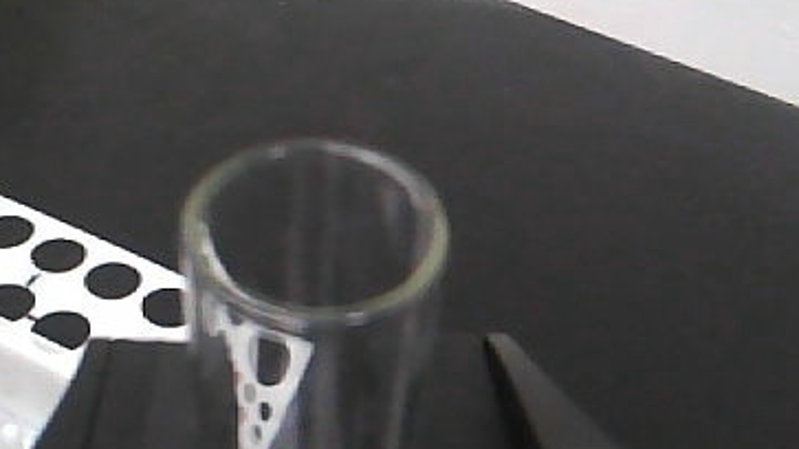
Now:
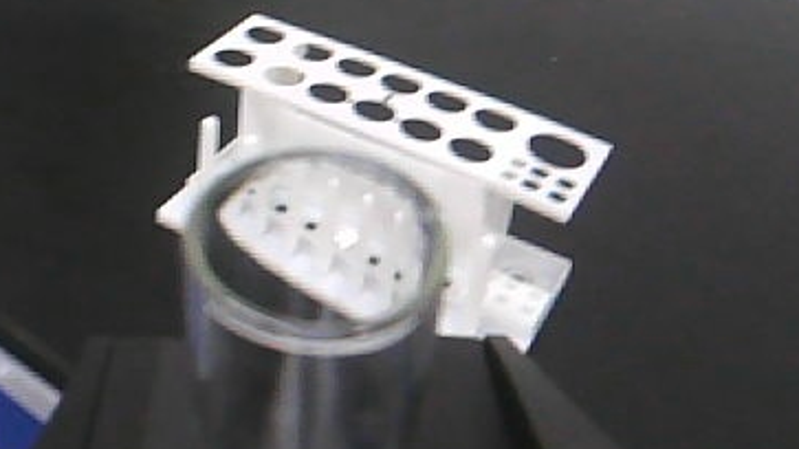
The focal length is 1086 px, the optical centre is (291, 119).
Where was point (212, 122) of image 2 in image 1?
out of view
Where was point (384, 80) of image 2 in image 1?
[38, 249]
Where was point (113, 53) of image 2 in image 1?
out of view
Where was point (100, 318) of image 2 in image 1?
out of view
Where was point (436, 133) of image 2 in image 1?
[84, 333]
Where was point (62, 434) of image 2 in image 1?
on the gripper
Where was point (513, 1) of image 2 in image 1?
[311, 80]
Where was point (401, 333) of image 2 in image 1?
moved
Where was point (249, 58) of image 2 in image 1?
out of view
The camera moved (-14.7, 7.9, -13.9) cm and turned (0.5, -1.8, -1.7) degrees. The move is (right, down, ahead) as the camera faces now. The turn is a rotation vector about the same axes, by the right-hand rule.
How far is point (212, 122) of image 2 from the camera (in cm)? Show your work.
In image 1: out of view, so can't triangulate
Depth by eye ≈ 60.9 cm
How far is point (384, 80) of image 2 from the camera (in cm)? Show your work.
In image 1: (38, 249)
Lens distortion: small
With the camera's turn undone = (38, 249) rotated by (-0.5, 1.8, 1.7) degrees = (70, 251)
Disparity in x = 70 - 384 = -314 px
Pixels from centre = 70 - 291 = -221 px
Depth = (focal length × move right - pixels from centre × move ahead) / disparity = (1086 × (-14.7) - (-221) × (-13.9)) / (-314) = (-15964.2 - 3071.9) / (-314) = -19036.1 / (-314) = 60.6 cm
